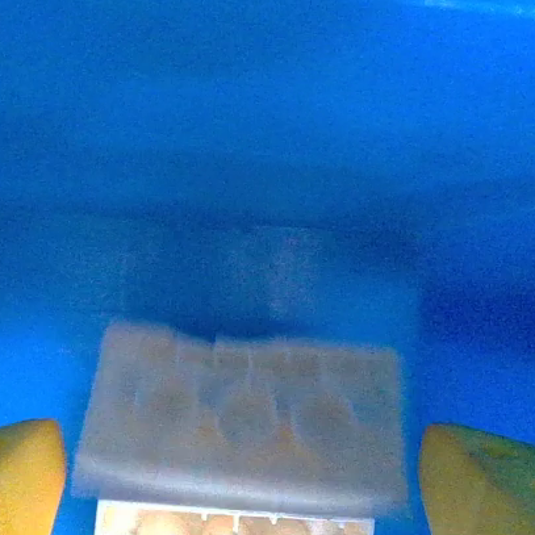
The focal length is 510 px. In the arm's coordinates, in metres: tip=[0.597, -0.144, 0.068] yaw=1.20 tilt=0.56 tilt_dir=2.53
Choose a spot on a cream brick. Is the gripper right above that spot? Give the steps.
Cream brick: pixel (241, 427)
Where the gripper would land: (223, 417)
Error right in the picture ≈ 0.004 m
Error up in the picture ≈ -0.003 m
Picture right, in the arm's axes = (cos(yaw), sin(yaw)) = (cos(1.20), sin(1.20)) = (0.362, 0.932)
Picture up, in the arm's axes = (-sin(yaw), cos(yaw)) = (-0.932, 0.362)
Move = error right * picture right + error up * picture up = 0.004 * (0.362, 0.932) + (-0.003) * (-0.932, 0.362) = (0.004, 0.003) m
Goal = tip + move = (0.597, -0.144) + (0.004, 0.003) = (0.601, -0.141) m
Distance to move = sqrt(0.004^2 + 0.003^2) = 0.005 m
Lined up (within 0.02 m)? 0.005 < 0.02, so yes
